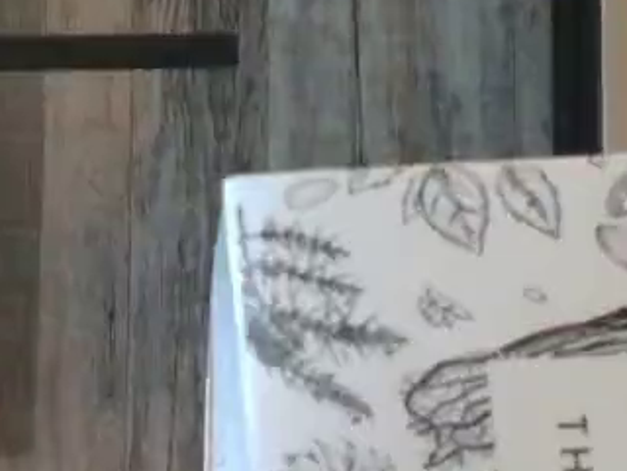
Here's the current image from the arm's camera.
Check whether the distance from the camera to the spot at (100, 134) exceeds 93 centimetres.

no

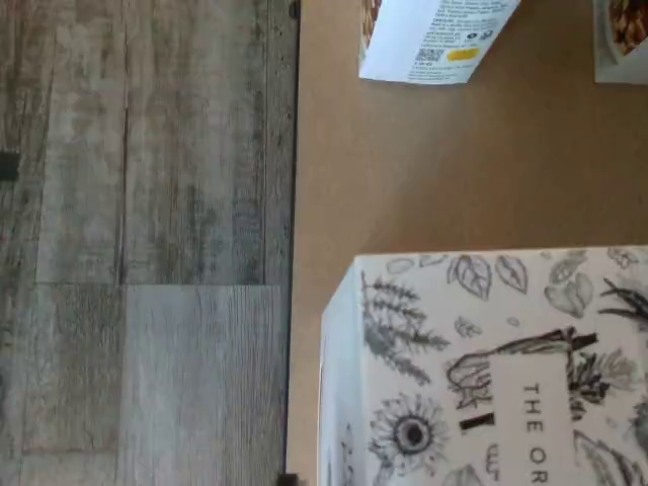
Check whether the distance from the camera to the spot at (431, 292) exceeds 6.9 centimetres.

yes

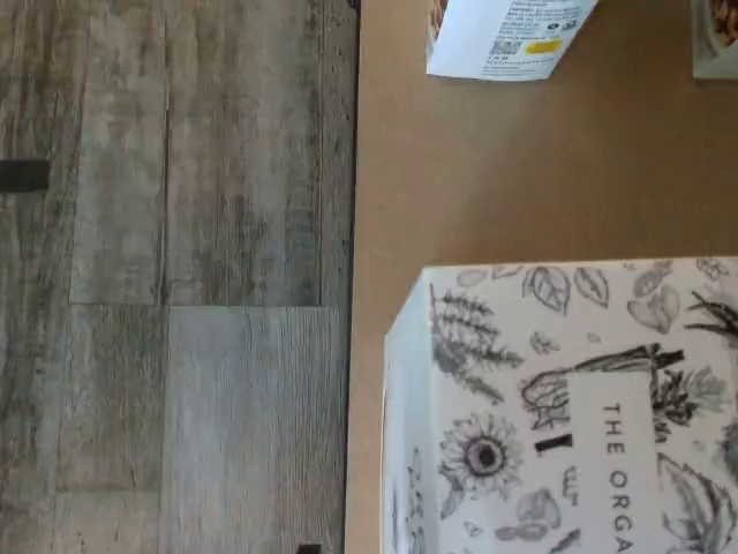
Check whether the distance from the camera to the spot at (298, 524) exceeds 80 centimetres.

no

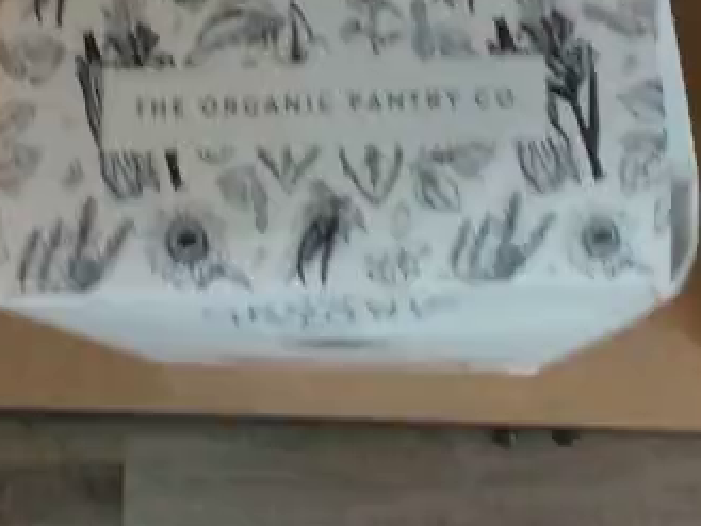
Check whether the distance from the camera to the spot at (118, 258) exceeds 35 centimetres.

no

